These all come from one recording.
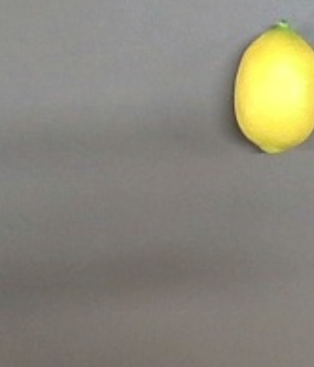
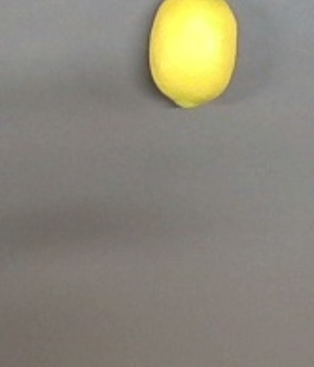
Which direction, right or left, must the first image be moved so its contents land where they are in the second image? Left
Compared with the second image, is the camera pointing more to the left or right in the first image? Left
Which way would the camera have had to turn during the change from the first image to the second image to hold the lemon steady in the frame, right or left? Left
